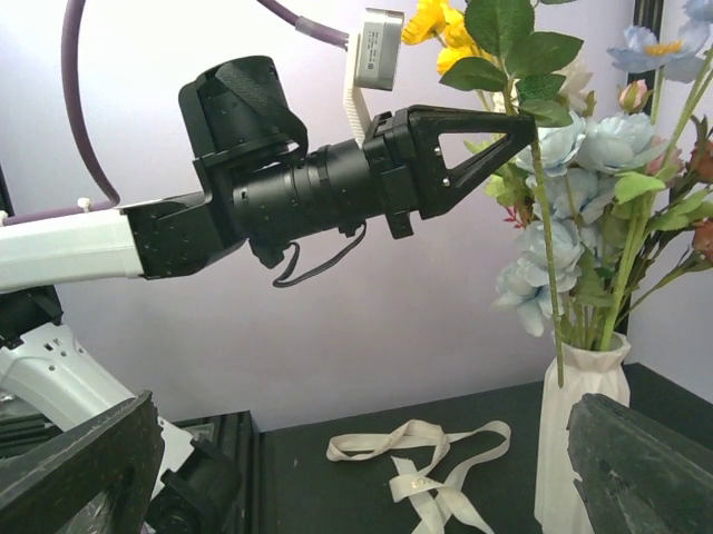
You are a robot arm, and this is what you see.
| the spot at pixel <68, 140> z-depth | 632 millimeters |
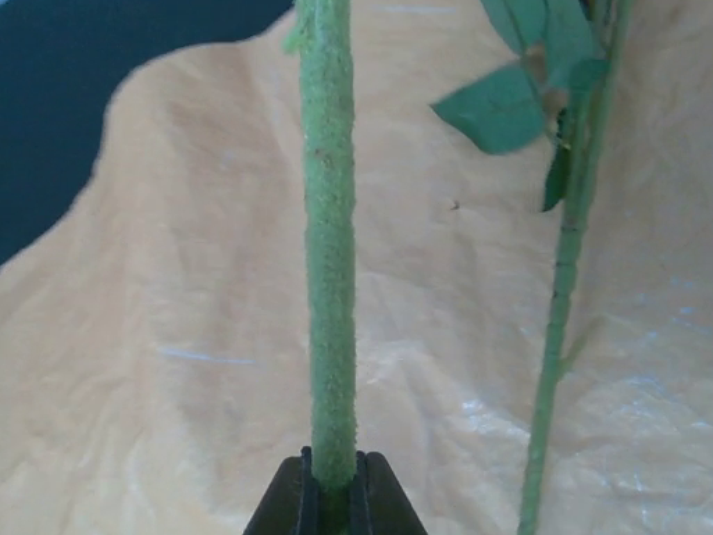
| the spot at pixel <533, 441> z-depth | 165 millimeters |
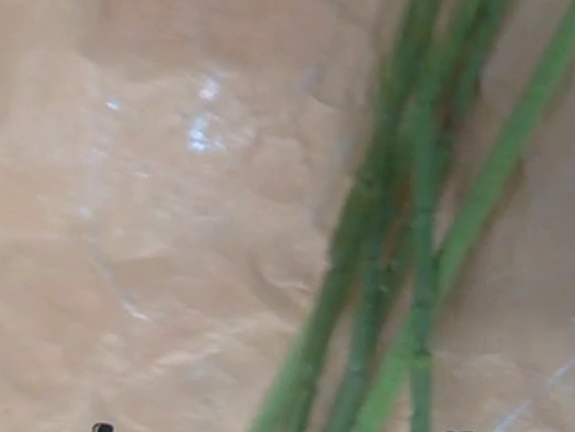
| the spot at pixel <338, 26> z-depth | 199 millimeters |
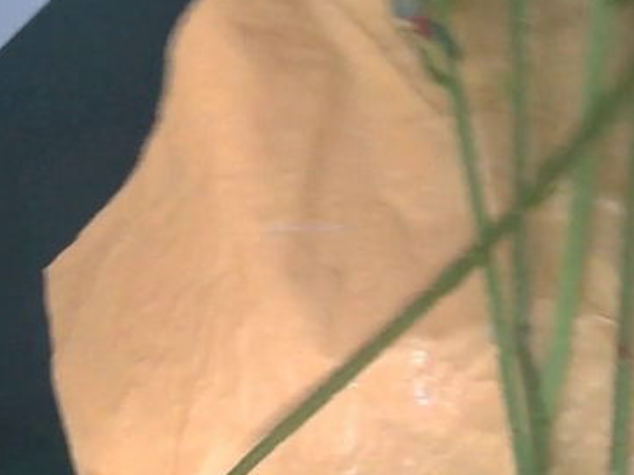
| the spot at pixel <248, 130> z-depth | 312 millimeters |
